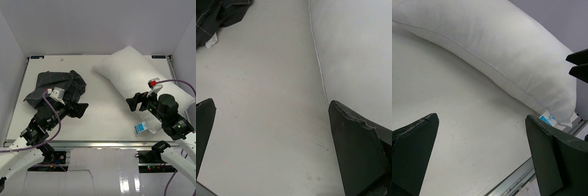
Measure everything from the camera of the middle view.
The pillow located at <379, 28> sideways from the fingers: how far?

10.9 cm right

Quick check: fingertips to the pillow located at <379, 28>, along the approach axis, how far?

About 10.3 cm

